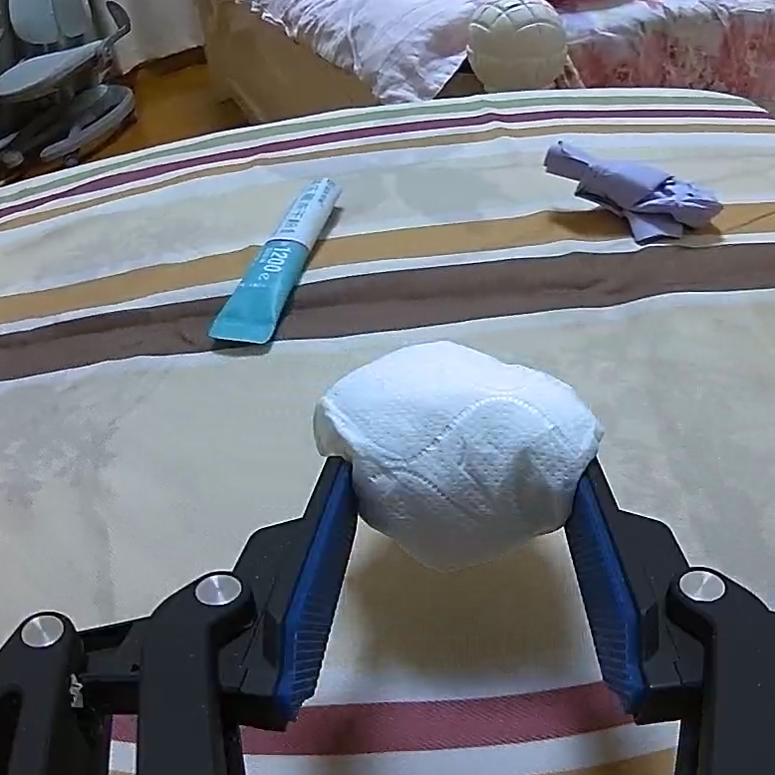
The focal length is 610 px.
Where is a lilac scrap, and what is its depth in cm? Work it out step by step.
Position in the image: (656, 201)
Edge pixels: (545, 160), (698, 227)
Size in pixels = √((698 − 545)² + (227 − 160)²) = 167 px
Real size ≈ 6.8 cm
Depth = focal length × real size / size in pixels = 610 × 6.8 / 167 = 24.8 cm
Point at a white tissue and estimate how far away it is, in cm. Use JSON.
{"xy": [468, 449], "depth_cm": 10.7}
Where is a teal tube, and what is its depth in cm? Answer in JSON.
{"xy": [258, 301], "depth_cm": 21.1}
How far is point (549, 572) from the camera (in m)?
0.140
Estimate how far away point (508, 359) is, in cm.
19.4
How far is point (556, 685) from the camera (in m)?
0.119
